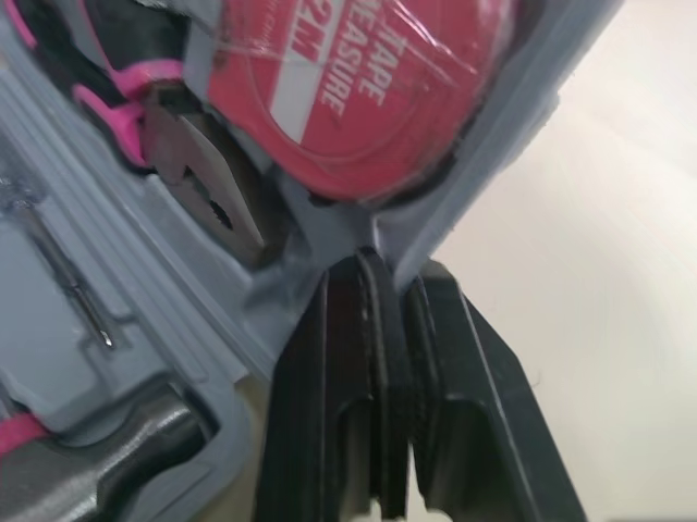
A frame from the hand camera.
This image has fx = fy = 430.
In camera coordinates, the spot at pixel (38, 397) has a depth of 106 millimetres.
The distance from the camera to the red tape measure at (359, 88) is 66 millimetres.
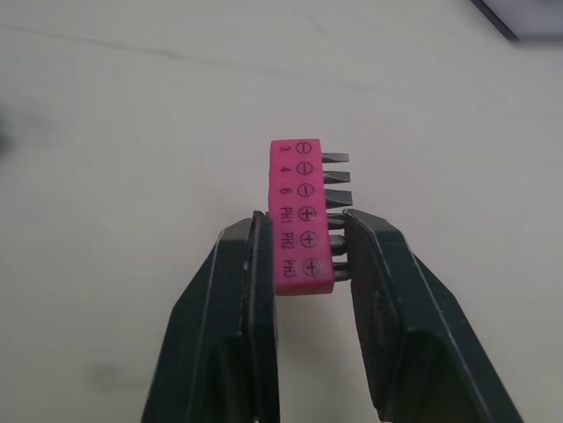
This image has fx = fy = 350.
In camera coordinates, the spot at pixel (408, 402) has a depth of 62 millimetres.
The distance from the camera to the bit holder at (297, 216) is 96 millimetres.
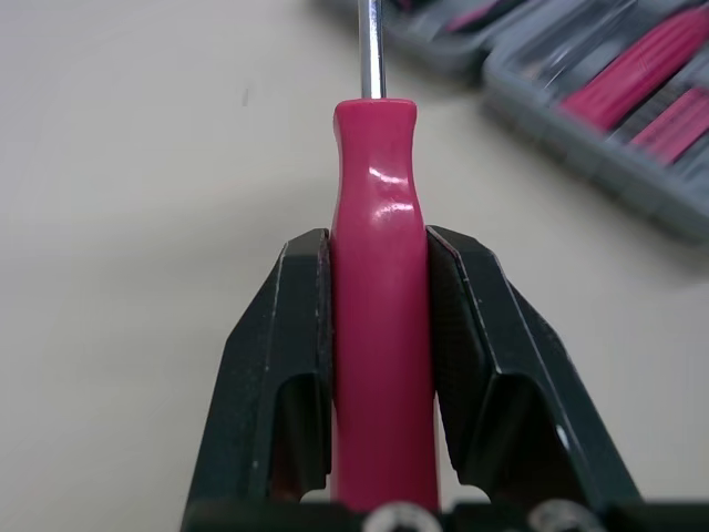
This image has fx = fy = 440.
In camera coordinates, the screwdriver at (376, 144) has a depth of 93 millimetres.
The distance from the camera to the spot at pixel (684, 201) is 157 millimetres.
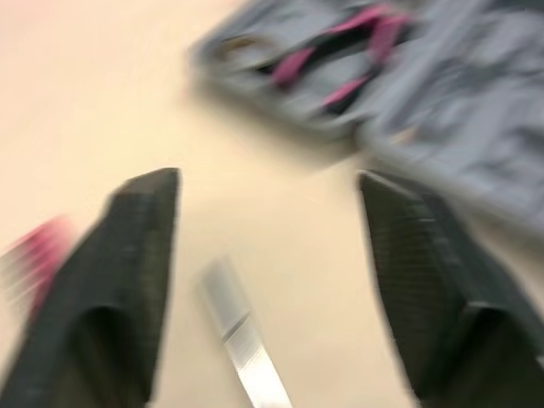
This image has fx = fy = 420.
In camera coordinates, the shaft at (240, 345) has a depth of 186 millimetres.
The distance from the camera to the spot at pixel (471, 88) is 271 millimetres.
